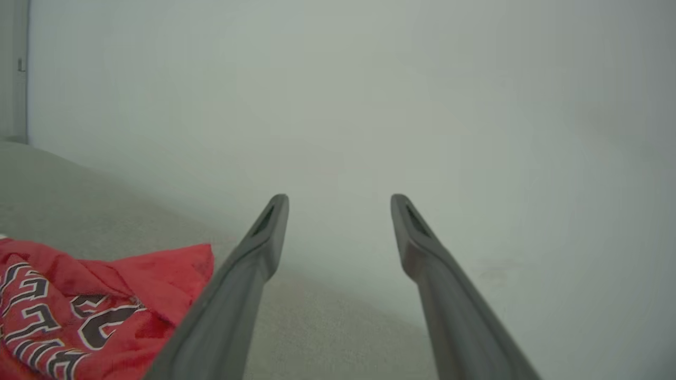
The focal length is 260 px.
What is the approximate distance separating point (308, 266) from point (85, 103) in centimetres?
76.9

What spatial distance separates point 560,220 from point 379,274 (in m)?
0.411

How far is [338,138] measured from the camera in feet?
1.911

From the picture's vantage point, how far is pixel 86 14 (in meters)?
0.632

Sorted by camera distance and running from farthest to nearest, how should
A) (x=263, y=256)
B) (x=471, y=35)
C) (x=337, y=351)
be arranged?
(x=471, y=35) > (x=337, y=351) > (x=263, y=256)

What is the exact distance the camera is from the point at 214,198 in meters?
0.672

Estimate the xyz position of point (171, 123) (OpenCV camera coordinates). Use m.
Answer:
(-0.419, -0.164, 0.651)

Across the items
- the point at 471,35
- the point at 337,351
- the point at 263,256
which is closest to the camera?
the point at 263,256

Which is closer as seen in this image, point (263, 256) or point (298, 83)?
point (263, 256)

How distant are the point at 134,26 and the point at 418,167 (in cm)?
77.0

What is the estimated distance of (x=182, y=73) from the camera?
0.618 meters

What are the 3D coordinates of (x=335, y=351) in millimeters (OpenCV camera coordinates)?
(-1, 223, 345)

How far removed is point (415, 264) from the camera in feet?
0.271

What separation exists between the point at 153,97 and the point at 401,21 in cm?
62.1

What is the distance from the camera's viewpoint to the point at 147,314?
24.7 centimetres

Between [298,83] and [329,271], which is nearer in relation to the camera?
[298,83]

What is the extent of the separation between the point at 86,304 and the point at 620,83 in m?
0.771

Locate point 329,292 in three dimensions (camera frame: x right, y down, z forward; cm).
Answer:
(-1.1, 19.0, 46.6)

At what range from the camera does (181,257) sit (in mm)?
342

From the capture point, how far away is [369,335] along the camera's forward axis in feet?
1.313

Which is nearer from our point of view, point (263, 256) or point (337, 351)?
point (263, 256)

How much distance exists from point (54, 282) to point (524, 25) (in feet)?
2.643

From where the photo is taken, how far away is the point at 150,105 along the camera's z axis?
652 mm
